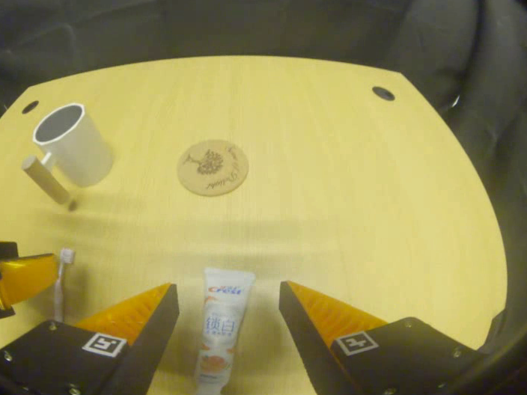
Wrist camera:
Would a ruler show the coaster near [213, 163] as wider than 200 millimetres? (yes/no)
no
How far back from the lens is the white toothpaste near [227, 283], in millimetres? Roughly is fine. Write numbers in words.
two hundred ten millimetres
